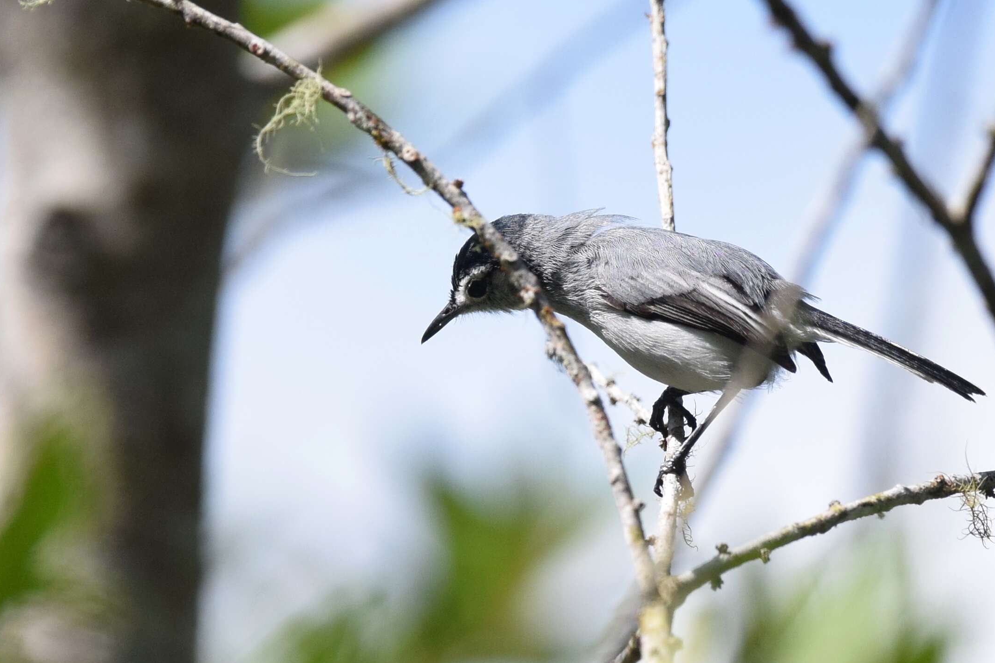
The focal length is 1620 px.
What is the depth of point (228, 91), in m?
0.31
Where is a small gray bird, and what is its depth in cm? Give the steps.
Location: (668, 307)
Edge pixels: (459, 249), (983, 394)
Apparent size = sqrt((983 - 459)**2 + (394 - 249)**2) = 544 px
Physical size ~ 10.0 cm
Depth = focal length * physical size / apparent size = 1620 * 10.0 / 544 = 29.8 cm
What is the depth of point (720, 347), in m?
0.29
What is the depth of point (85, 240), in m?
0.30
